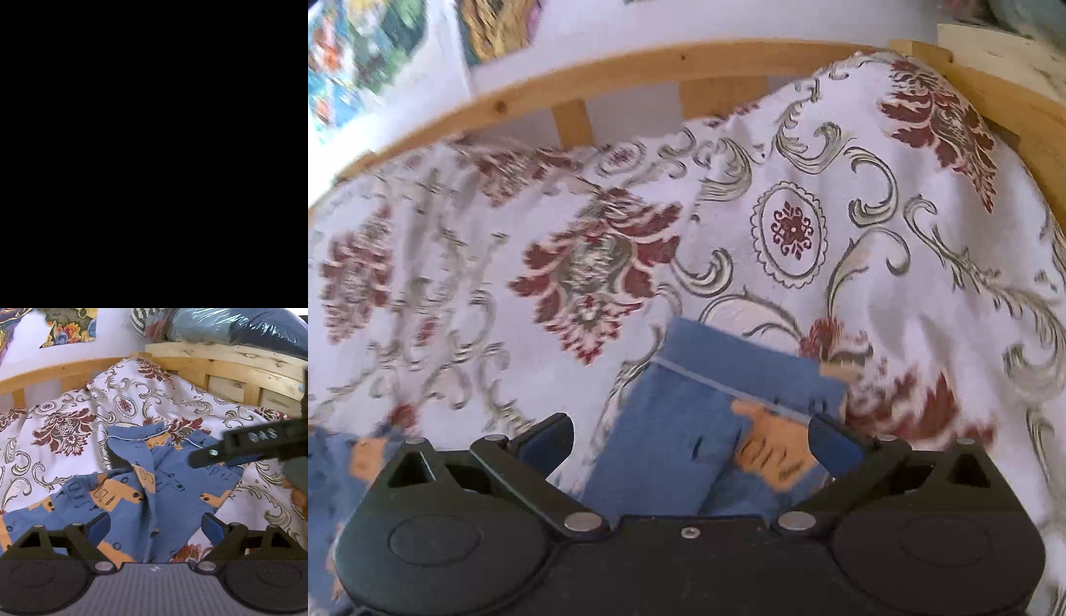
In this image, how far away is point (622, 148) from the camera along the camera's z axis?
0.446m

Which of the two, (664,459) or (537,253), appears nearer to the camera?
(664,459)

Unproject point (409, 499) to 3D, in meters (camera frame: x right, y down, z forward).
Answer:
(-0.055, 0.036, 0.048)

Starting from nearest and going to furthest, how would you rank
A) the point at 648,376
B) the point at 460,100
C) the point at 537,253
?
the point at 648,376 < the point at 537,253 < the point at 460,100

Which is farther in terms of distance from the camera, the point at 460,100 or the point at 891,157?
the point at 460,100

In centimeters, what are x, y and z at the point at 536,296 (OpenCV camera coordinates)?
(-13.1, -1.1, 30.0)

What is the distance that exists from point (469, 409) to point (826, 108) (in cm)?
42.3

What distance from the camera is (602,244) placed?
0.999 ft

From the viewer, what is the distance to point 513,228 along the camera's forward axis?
0.384 meters

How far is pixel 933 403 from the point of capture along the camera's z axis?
6.13 inches

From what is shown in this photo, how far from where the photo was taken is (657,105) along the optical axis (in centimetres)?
46.4

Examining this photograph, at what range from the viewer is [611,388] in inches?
8.98

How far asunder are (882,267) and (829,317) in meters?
0.048

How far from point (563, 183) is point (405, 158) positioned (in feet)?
0.990

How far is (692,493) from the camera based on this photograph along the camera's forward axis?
167 millimetres

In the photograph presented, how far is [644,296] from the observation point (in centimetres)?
27.9

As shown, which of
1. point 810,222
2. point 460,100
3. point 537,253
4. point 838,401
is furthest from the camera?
point 460,100

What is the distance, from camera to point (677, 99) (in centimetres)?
45.4

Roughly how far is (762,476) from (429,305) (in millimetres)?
396

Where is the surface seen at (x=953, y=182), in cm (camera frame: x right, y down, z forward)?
(20.6, -10.1, 21.3)

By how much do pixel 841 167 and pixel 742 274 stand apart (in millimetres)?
121

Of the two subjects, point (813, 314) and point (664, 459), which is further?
point (813, 314)

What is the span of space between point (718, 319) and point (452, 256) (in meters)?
0.350
